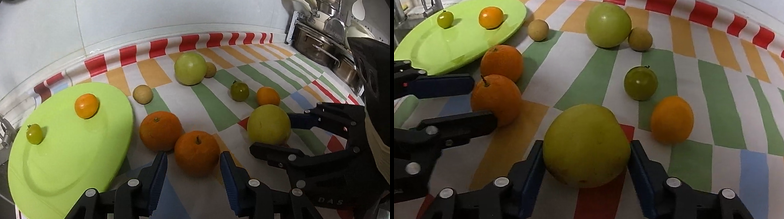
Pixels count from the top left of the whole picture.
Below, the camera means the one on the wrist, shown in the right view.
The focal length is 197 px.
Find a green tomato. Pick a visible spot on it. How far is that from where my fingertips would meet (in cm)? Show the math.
Where the fingertips would meet: at (589, 146), depth: about 12.9 cm
Green tomato: at (640, 83), depth: about 15.0 cm
Forward = object depth - fingertip depth = 15.0 - 12.9 = 2.1 cm
Right of the fingertips: about 4.1 cm
Down from the fingertips: about -4.4 cm
Total distance = sqrt(forward^2 + right^2 + down^2) = sqrt(2.1^2 + 4.1^2 + (-4.4)^2) = 6.4 cm
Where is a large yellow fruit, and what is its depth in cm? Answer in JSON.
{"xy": [586, 148], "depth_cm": 9.0}
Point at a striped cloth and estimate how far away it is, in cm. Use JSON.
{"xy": [728, 95], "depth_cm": 16.8}
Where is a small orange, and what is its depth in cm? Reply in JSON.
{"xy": [672, 123], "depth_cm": 12.1}
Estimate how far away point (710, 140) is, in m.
0.14
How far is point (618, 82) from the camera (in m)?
0.18
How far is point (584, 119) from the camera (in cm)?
9.8
